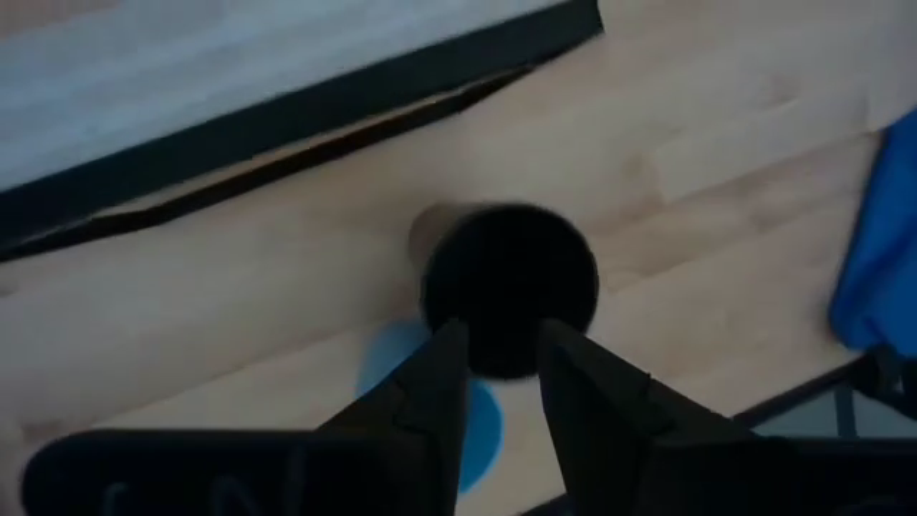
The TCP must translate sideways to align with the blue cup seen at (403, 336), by 2.0 in to the left.
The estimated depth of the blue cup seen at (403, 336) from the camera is 12.5 in.
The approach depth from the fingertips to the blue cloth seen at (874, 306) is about 9.7 in.
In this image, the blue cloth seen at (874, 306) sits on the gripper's right.
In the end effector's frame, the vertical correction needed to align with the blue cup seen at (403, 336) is 3.9 in down.
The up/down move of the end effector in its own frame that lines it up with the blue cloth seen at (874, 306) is 4.2 in down.
